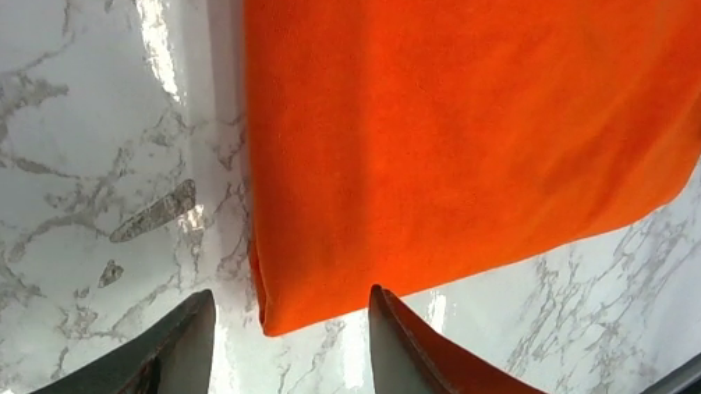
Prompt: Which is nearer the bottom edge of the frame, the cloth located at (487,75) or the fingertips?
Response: The fingertips.

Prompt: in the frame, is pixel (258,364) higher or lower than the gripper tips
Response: Lower.

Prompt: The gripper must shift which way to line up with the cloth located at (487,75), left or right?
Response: Right.

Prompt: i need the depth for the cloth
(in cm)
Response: About 17.0 centimeters.

